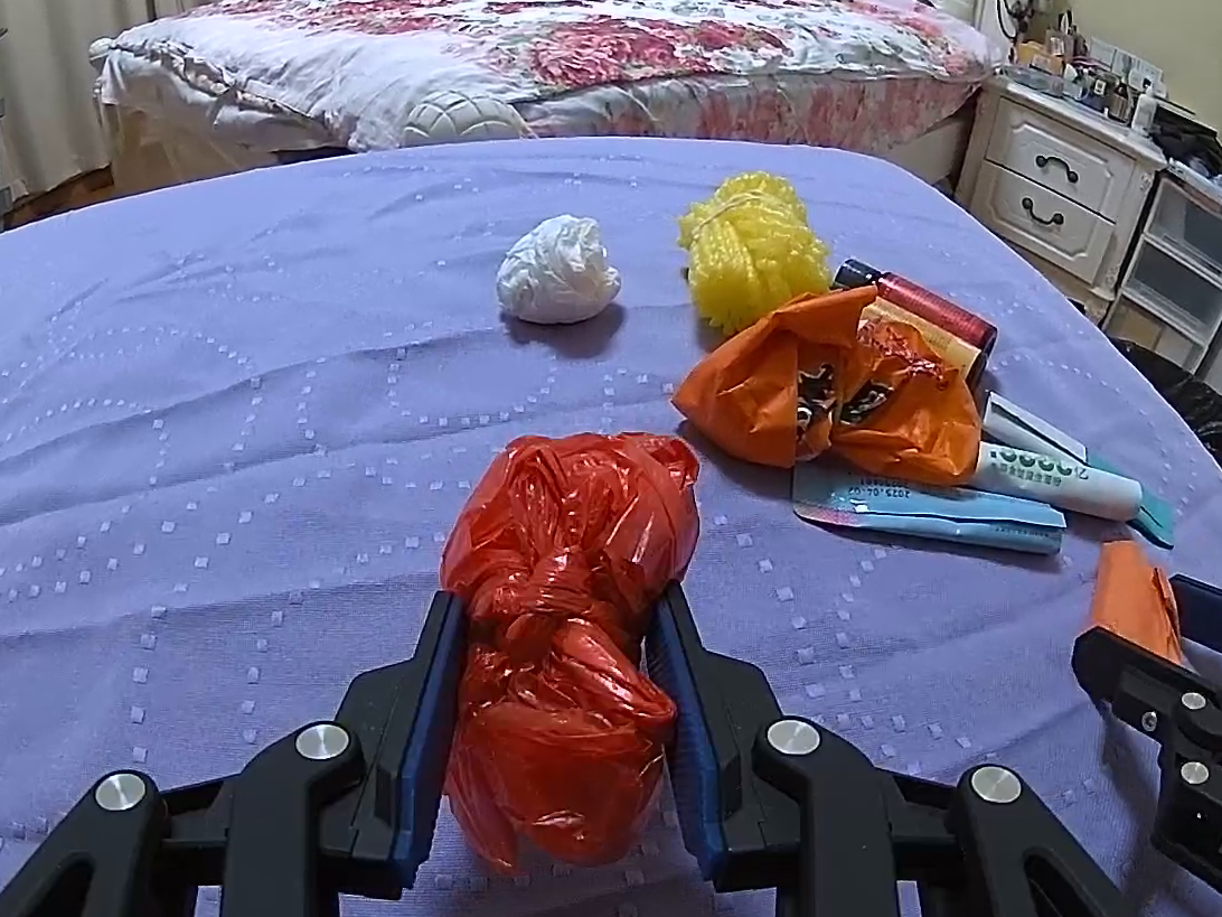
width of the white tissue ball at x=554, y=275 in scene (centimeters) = 4
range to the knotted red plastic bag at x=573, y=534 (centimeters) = 11
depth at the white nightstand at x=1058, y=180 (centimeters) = 132
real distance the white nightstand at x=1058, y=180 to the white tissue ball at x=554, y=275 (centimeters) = 179
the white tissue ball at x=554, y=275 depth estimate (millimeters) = 233
